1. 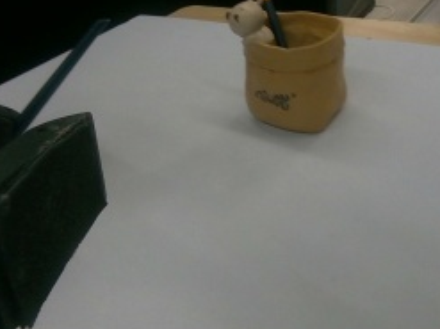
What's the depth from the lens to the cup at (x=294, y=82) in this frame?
286 mm
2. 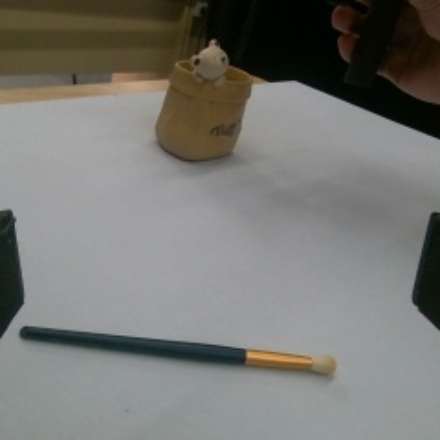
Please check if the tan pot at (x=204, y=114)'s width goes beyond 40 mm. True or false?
true
